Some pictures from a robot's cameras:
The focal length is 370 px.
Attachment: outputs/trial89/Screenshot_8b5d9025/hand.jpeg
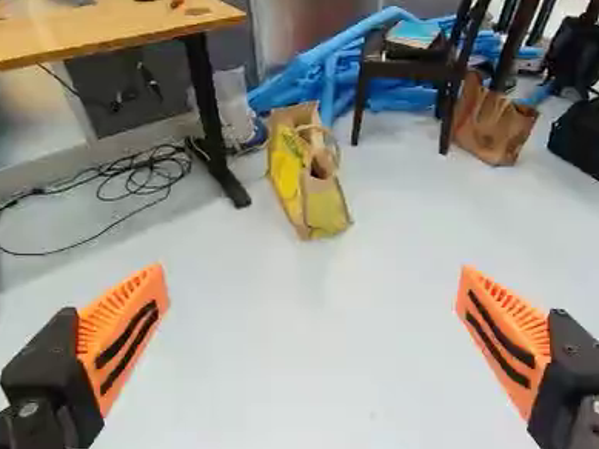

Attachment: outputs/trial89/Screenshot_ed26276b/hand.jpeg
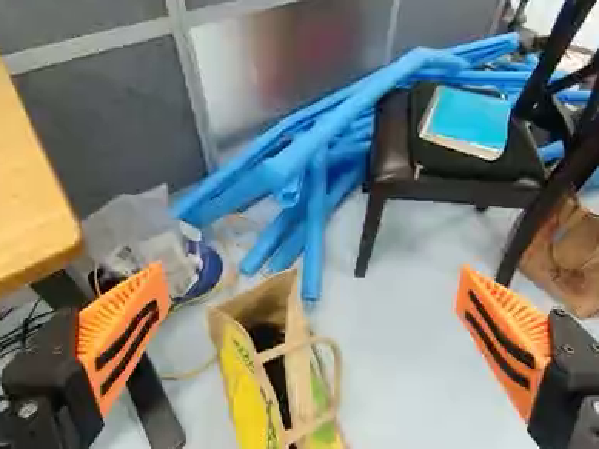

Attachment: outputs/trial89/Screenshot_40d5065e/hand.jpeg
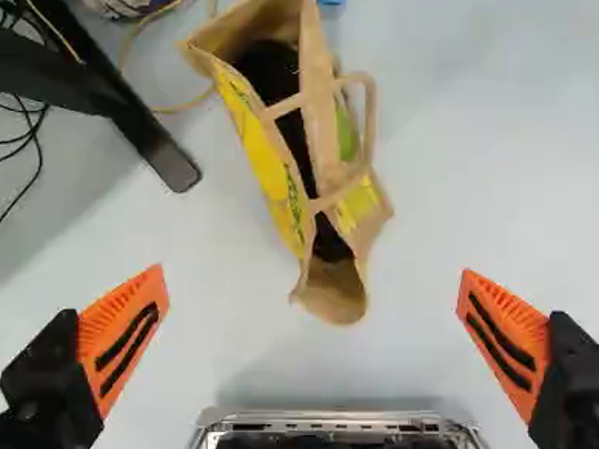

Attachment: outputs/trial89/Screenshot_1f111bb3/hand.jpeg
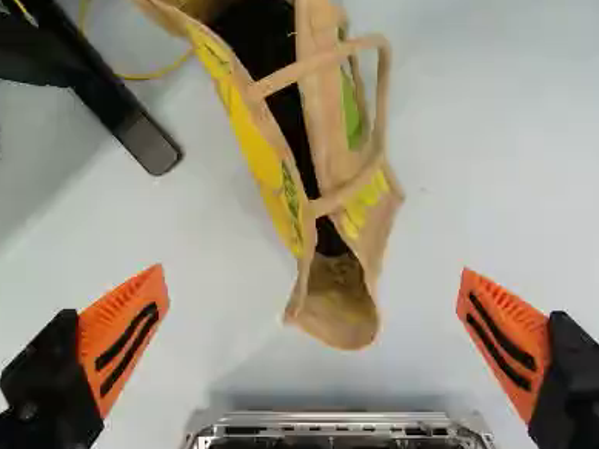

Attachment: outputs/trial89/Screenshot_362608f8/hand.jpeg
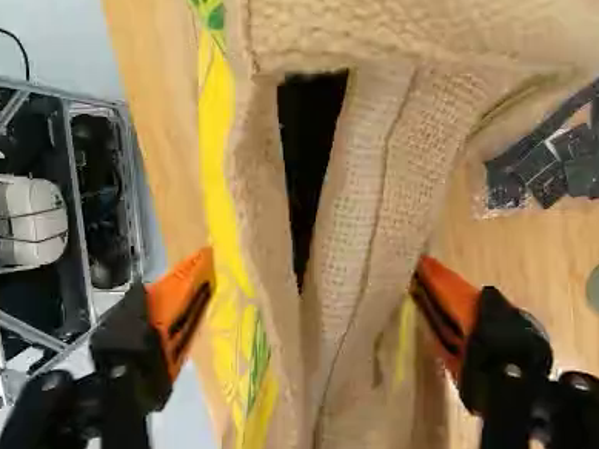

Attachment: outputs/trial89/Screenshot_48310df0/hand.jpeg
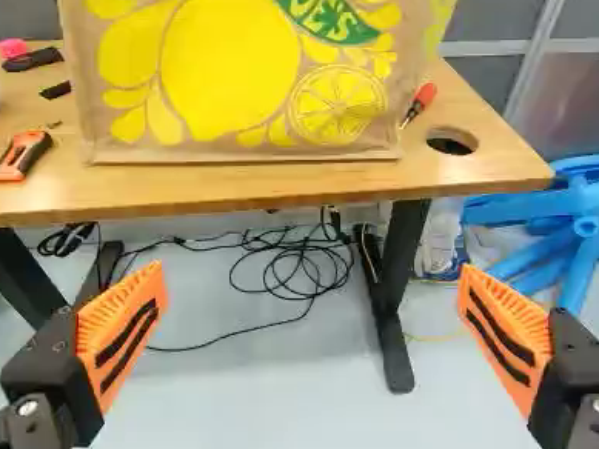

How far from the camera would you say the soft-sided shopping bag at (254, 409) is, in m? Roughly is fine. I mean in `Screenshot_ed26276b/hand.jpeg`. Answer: Estimated at 0.8 m.
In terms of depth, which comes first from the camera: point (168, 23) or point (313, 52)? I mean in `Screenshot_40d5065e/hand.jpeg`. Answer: I'd say point (313, 52).
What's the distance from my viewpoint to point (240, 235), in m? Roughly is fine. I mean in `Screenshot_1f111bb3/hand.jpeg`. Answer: That's 0.7 m.
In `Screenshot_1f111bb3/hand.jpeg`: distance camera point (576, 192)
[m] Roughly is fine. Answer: Point (576, 192) sits about 0.7 m away.
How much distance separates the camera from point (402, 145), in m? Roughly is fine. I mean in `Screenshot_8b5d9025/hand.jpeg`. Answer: 1.8 m or so.
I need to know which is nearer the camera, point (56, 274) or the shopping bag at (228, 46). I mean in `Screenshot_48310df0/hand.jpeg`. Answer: The shopping bag at (228, 46), by the look of it.
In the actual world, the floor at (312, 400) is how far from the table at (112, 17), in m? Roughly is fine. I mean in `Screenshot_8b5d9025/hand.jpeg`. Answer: Just about 1.2 m.
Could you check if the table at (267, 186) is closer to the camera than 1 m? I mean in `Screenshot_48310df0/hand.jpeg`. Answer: yes
